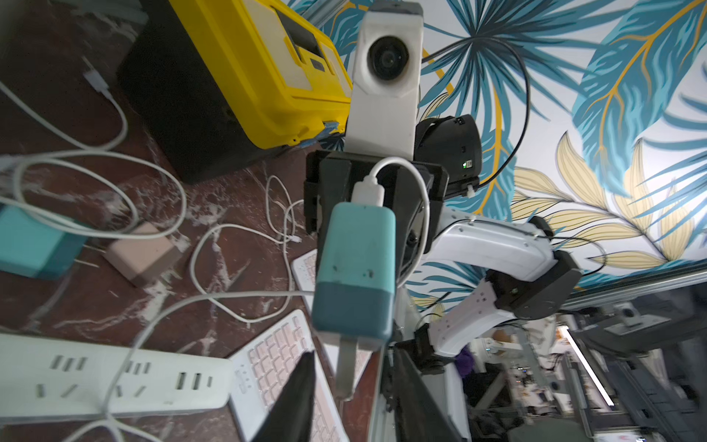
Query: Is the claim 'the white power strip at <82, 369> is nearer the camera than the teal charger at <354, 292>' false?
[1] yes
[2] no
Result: 1
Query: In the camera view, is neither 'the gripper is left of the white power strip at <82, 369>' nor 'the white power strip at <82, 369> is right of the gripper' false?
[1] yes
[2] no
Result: 2
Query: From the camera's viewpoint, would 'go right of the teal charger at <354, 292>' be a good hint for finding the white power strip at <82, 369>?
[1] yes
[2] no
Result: 2
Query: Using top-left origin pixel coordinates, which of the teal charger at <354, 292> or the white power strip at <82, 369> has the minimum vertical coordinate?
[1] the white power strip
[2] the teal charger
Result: 2
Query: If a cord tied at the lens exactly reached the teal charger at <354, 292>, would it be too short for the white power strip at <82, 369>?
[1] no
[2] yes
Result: 2
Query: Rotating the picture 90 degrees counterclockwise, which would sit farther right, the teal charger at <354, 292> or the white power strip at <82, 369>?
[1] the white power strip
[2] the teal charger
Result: 1
